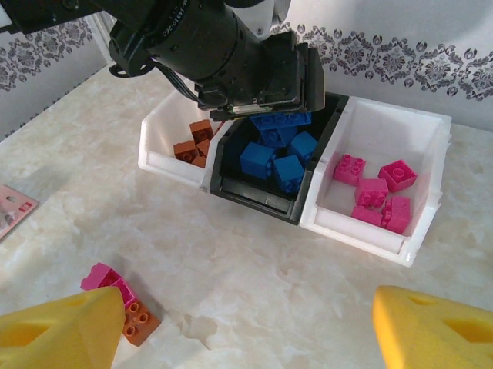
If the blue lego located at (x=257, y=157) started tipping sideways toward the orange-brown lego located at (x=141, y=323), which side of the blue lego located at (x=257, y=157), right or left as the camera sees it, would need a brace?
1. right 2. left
2

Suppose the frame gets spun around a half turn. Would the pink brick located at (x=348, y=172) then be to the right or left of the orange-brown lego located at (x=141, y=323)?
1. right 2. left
2

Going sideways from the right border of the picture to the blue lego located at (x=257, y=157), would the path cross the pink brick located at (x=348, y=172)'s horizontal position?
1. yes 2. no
1

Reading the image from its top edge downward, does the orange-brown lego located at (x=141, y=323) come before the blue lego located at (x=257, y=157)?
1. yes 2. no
2

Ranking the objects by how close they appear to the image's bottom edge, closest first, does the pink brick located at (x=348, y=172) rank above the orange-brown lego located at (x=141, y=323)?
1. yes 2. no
2

